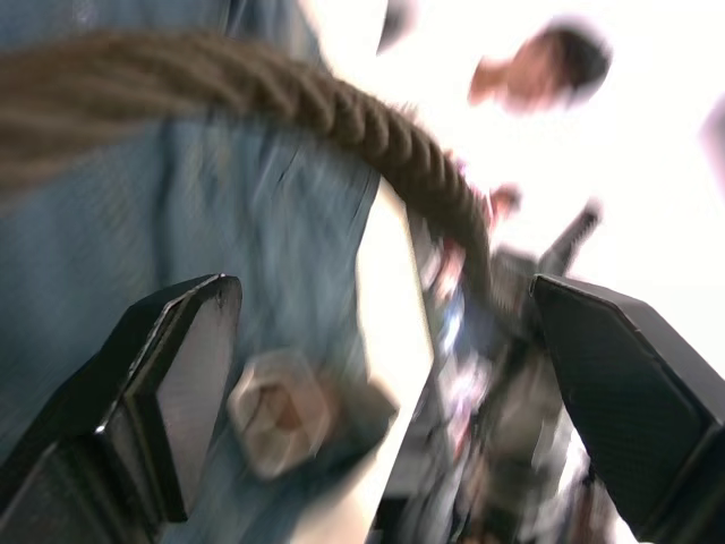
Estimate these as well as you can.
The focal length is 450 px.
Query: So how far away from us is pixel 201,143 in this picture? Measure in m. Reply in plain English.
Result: Pixel 201,143 has a depth from the camera of 0.212 m.
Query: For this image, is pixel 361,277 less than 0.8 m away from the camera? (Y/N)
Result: Y
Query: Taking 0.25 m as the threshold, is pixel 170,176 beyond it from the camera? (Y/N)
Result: N
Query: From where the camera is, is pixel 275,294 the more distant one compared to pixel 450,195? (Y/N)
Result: Y
